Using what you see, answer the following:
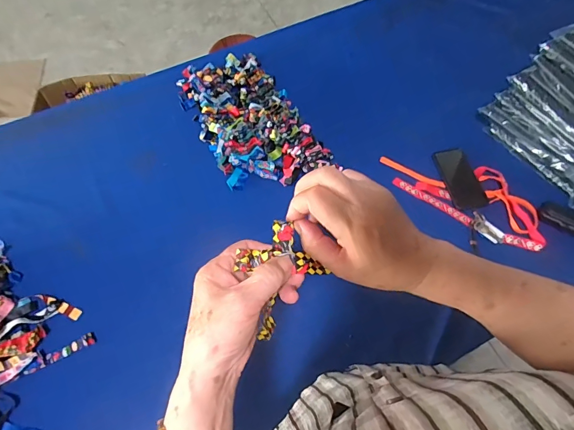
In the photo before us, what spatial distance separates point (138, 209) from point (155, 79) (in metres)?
0.401

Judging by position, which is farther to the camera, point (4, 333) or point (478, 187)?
point (478, 187)

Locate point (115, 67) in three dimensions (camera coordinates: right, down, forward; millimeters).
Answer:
(-996, -855, 2221)

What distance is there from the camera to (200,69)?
1.061 metres

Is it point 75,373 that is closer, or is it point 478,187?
point 75,373

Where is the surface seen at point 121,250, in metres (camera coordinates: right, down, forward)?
(-0.365, 0.080, 0.842)

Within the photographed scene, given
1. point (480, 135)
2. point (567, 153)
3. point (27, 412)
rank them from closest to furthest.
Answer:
point (27, 412)
point (567, 153)
point (480, 135)

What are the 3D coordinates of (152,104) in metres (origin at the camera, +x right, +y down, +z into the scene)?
(-0.361, -0.298, 1.030)

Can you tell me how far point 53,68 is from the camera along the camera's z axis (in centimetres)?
226.2

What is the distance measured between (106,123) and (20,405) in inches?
26.14

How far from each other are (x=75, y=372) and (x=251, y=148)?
597mm

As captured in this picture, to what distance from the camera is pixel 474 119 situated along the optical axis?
101.2 centimetres

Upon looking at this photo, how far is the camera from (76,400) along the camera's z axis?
70.6 cm

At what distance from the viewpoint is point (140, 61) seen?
2.239m

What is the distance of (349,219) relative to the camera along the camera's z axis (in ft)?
1.045

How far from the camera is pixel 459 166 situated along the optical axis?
93.8 centimetres

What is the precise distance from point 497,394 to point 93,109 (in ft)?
3.600

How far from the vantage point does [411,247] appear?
1.115ft

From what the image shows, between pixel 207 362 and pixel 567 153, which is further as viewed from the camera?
pixel 567 153

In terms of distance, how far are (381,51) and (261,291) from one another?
105.1cm

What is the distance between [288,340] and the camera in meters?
0.771

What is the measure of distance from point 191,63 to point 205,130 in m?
0.243

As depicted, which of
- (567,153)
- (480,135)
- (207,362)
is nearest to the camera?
(207,362)
